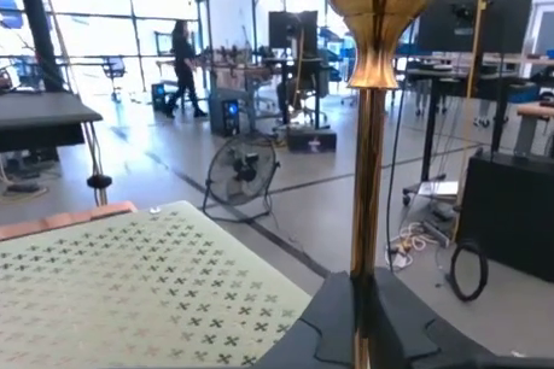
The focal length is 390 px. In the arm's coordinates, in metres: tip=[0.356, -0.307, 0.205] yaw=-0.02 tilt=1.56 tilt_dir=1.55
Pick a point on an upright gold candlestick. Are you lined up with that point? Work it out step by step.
Upright gold candlestick: at (365, 144)
Where the gripper would land if it went straight down: (355, 285)
Gap right in the picture ≈ -0.001 m
Gap up in the picture ≈ -0.003 m
Picture right, in the arm's axes = (cos(yaw), sin(yaw)) = (cos(-0.02), sin(-0.02)) = (1.000, -0.020)
Picture up, in the arm's axes = (-sin(yaw), cos(yaw)) = (0.020, 1.000)
Move = gap right × picture right + gap up × picture up = -0.001 × (1.000, -0.020) + (-0.003) × (0.020, 1.000) = (-0.001, -0.003) m
Target = tip + move = (0.356, -0.307) + (-0.001, -0.003) = (0.355, -0.310) m
Distance to move = √((-0.001)² + (-0.003)²) = 0.003 m
Lined up (within 0.02 m)? 0.003 < 0.02, so yes
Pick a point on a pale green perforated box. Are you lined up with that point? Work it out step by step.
Pale green perforated box: at (92, 300)
Where the gripper would land if it went straight down: (355, 285)
Gap right in the picture ≈ -0.135 m
Gap up in the picture ≈ 0.092 m (measured in the arm's xy plane; from this camera angle, the point appears below the landing spot)
Picture right, in the arm's axes = (cos(yaw), sin(yaw)) = (cos(-0.02), sin(-0.02)) = (1.000, -0.020)
Picture up, in the arm's axes = (-sin(yaw), cos(yaw)) = (0.020, 1.000)
Move = gap right × picture right + gap up × picture up = -0.135 × (1.000, -0.020) + 0.092 × (0.020, 1.000) = (-0.133, 0.095) m
Target = tip + move = (0.356, -0.307) + (-0.133, 0.095) = (0.223, -0.212) m
Distance to move = √((-0.133)² + 0.095²) = 0.163 m
Lined up (within 0.02 m)? 0.163 ≥ 0.02, so no
